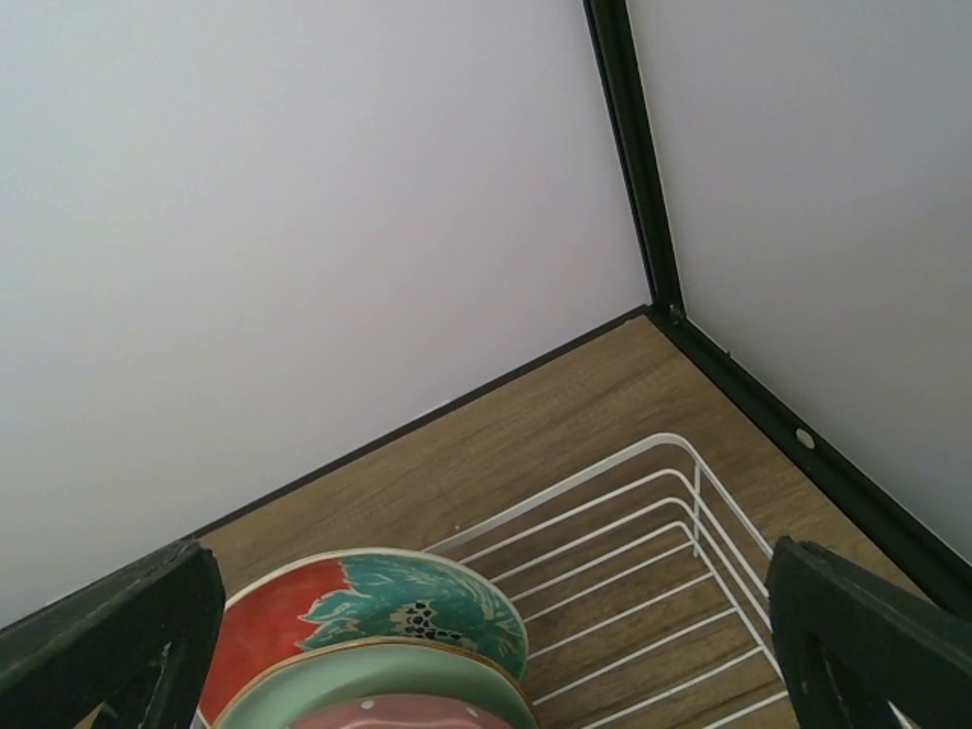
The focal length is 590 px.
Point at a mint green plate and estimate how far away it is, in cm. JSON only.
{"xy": [359, 669], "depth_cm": 32.0}
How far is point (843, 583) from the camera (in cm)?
7.4
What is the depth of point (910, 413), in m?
0.42
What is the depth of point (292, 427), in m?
0.72
